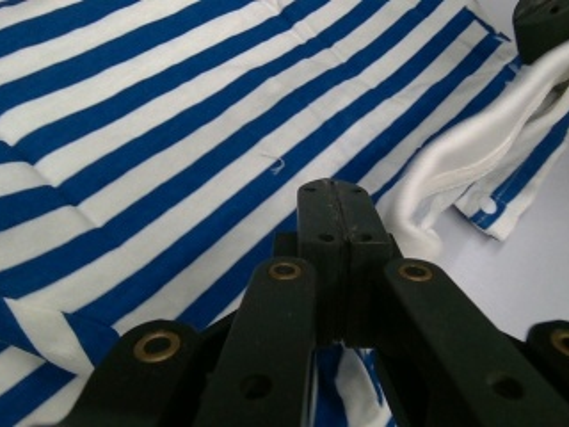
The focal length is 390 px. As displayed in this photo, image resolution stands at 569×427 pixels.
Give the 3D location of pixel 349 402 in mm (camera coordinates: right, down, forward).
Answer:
(21, 62, 124)

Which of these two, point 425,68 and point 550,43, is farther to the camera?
point 425,68

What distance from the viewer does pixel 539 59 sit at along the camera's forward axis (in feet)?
0.431

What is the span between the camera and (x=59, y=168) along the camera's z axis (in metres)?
0.138

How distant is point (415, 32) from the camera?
0.702ft

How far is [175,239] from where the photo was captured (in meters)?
0.138

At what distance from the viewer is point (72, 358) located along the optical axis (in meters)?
0.111

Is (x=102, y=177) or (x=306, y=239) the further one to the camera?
(x=102, y=177)

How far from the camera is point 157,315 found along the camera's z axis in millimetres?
127

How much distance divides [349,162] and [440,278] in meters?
0.104

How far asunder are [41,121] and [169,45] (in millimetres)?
61

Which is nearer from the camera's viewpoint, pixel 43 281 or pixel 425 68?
pixel 43 281

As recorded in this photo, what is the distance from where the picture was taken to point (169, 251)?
136mm

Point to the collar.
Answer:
[477, 141]

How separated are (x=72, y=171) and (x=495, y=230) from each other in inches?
6.95

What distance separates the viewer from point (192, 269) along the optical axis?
0.136 metres

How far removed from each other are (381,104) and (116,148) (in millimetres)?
121

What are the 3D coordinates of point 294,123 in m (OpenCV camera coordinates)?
(0.005, -0.039, 0.170)
